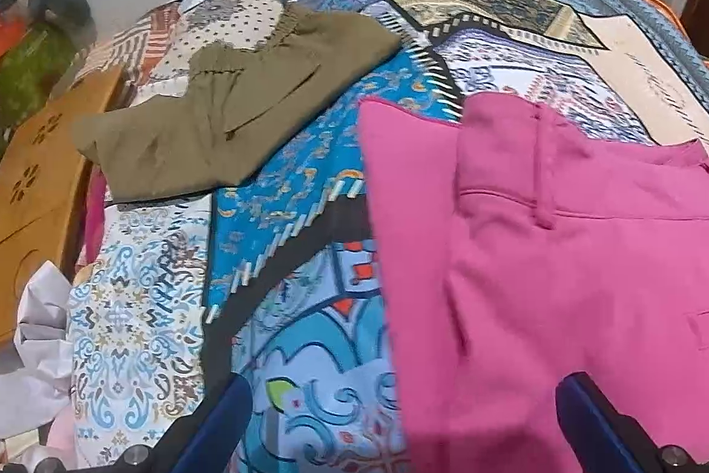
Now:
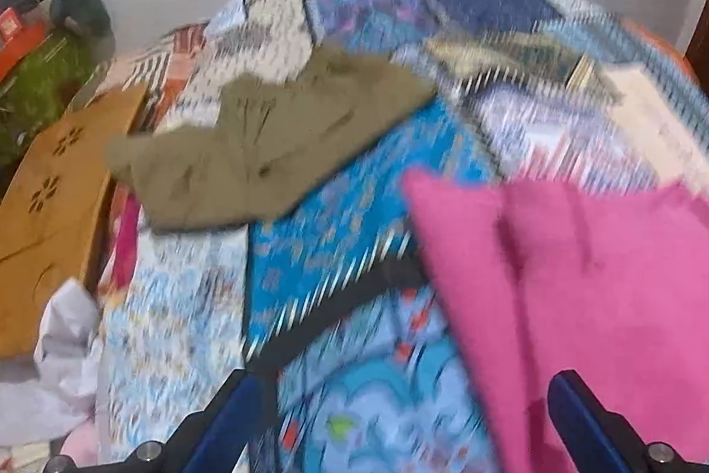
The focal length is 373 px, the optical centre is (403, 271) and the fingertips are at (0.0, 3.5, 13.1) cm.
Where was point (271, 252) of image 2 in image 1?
[234, 215]
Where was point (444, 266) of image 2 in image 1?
[390, 202]
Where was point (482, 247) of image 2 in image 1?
[430, 182]
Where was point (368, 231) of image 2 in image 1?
[320, 179]
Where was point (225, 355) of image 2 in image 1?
[185, 323]
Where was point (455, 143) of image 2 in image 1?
[416, 88]
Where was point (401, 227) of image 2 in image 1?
[352, 171]
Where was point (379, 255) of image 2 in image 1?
[328, 199]
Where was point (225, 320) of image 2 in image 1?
[186, 288]
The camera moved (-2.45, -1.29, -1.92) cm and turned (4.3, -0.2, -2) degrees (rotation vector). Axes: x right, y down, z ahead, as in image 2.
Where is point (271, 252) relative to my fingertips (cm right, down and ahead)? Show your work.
Same point in image 1: (234, 215)
Lens distortion: too large to triangulate
Depth by eye ≈ 31.0 cm
Right of the camera ≈ -11.5 cm
Down from the camera ≈ -1.7 cm
Offset = (right, down, depth) - fingertips = (-11.5, -1.7, 31.0) - (0.0, 3.5, 13.1) = (-11.5, -5.2, 17.9) cm
Between the fingers? no
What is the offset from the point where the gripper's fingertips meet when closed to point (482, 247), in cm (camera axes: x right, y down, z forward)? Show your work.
Same point in image 1: (430, 182)
Lens distortion: small
Corrected for the turn = (430, 182) rotated by (-4.3, 0.2, 2) degrees = (433, 212)
Parallax in x = 433 - 482 = -49 px
Pixels from centre = 433 - 403 = 30 px
Depth = (focal length · move right - pixels from centre · move ahead) / parallax = (373 · (-2.45) - 30 · (-1.92)) / (-49) = (-913.85 - (-57.6)) / (-49) = -856.25 / (-49) = 17.5 cm
Right of the camera = (x - centre x) · depth / focal length = (482 - 403) · 17.5 / 373 = 3.7 cm
Down from the camera = (y - centre y) · depth / focal length = (247 - 271) · 17.5 / 373 = -1.1 cm
Offset = (right, down, depth) - fingertips = (3.7, -1.1, 17.5) - (0.0, 3.5, 13.1) = (3.7, -4.6, 4.4) cm
Between the fingers? no
